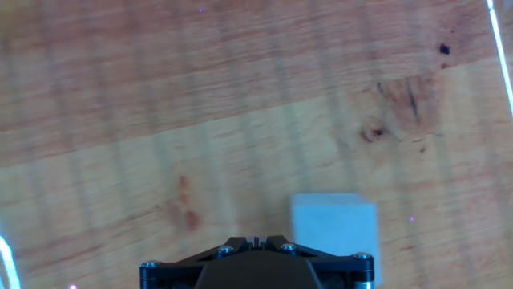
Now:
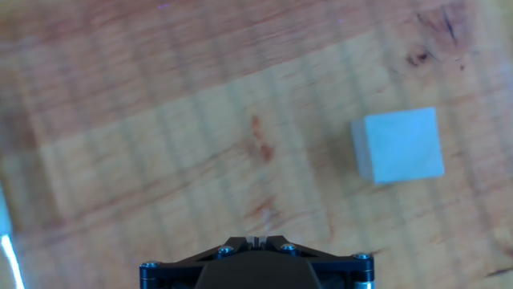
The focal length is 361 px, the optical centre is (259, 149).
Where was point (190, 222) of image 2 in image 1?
out of view
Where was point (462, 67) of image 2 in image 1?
[422, 150]
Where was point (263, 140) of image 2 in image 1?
[189, 205]
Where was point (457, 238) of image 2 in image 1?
out of view
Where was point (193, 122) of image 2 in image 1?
[111, 174]
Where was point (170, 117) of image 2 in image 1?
[86, 166]
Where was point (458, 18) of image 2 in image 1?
[424, 93]
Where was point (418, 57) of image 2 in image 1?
[373, 132]
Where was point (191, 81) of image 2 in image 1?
[114, 127]
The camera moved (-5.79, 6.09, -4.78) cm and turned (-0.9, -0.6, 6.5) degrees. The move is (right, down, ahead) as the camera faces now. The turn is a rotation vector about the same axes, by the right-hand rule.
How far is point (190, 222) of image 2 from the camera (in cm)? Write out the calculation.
Same point in image 1: out of view, so can't triangulate
Depth: about 38.4 cm
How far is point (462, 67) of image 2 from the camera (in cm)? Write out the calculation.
Same point in image 1: (422, 150)
Lens distortion: small
With the camera's turn undone = (422, 150) rotated by (0.9, 0.6, -6.5) degrees = (425, 126)
Shift in y = 126 - 67 = 59 px
Pixels from centre = 126 - 149 = -23 px
Depth = (focal length * move down - pixels from centre * move ahead) / shift = (361 * 6.09 - (-23) * (-4.78)) / 59 = (2198.49 - 109.94) / 59 = 2088.55 / 59 = 35.4 cm
